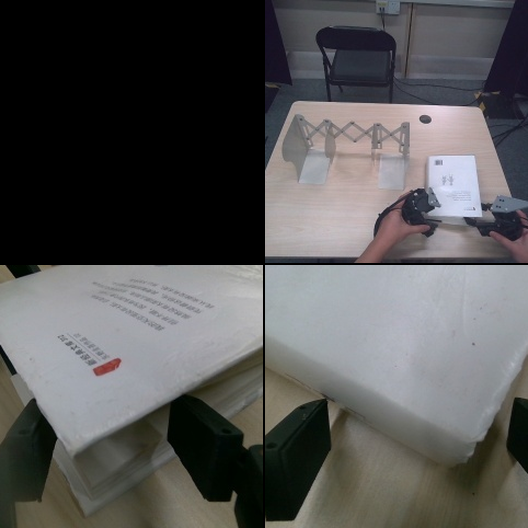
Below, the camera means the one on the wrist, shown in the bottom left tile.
Along the camera's viewing axis, the page block at (117, 457) is 0.10 m out.
The distance from the camera to the spot at (249, 412) is 0.16 m.
In the comparison between the spot at (42, 311) and the spot at (101, 288), the closer to the camera is the spot at (42, 311).
The estimated depth of the spot at (215, 514) from the camera is 0.12 m.
